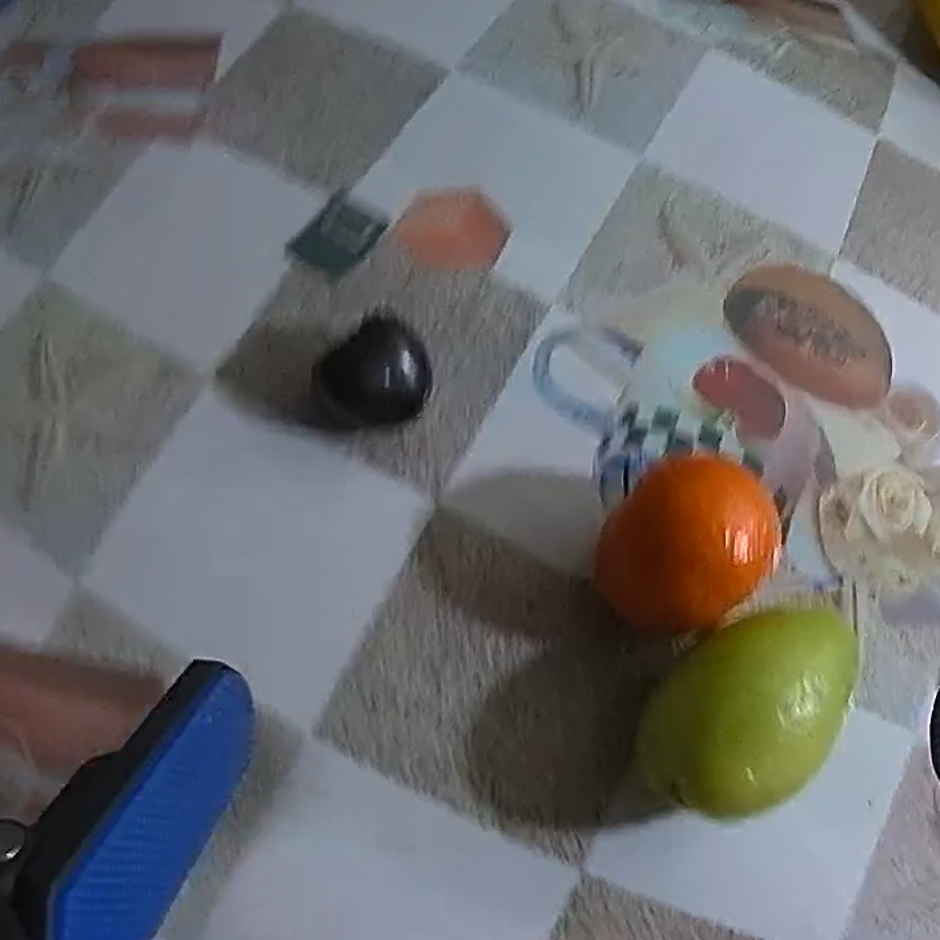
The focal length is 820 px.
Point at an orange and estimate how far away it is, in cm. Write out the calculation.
Pixel: (686, 550)
Edge pixels: (618, 614), (755, 477)
Span in pixels = sqrt((755 - 618)^2 + (614 - 477)^2) = 194 px
True span ≈ 4.0 cm
Depth = focal length * true span / span in pixels = 820 * 4.0 / 194 = 16.9 cm
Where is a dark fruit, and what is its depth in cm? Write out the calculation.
Pixel: (374, 376)
Edge pixels: (334, 417), (420, 341)
Span in pixels = sqrt((420 - 334)^2 + (417 - 341)^2) = 115 px
True span ≈ 2.6 cm
Depth = focal length * true span / span in pixels = 820 * 2.6 / 115 = 18.5 cm
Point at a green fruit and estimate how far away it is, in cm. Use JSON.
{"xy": [738, 731], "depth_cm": 14.6}
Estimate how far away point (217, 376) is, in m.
0.191
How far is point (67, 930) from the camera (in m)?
0.054
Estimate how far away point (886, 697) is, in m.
0.189
